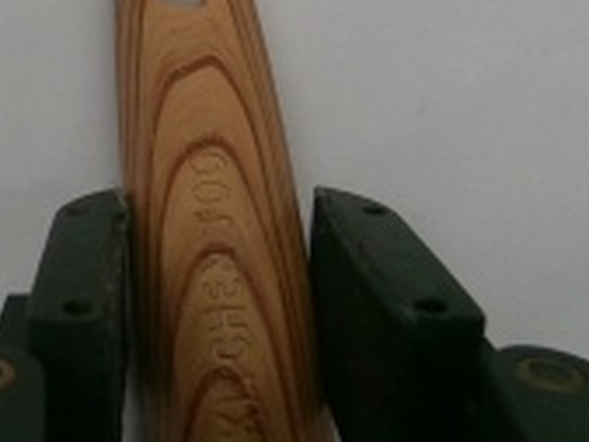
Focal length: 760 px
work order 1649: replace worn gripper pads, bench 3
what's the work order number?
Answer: 1649
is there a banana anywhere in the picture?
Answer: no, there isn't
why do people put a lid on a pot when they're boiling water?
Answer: the lid keeps heat in, so the water boils faster.
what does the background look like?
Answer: a plain, pale grey-white surface
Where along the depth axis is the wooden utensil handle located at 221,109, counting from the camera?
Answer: 9.3cm.
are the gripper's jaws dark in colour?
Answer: yes, they are
